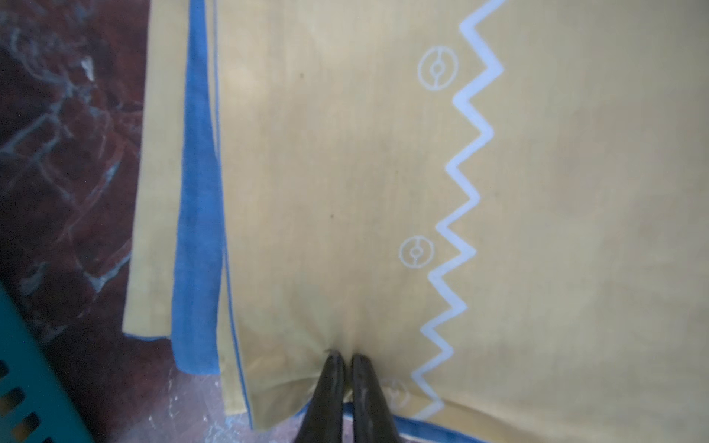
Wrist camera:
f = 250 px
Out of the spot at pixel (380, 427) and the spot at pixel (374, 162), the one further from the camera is the spot at pixel (374, 162).
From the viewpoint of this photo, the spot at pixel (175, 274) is 3.5 inches away.
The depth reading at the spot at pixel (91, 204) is 3.6 inches.
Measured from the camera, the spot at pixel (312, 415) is 2.5 inches away.
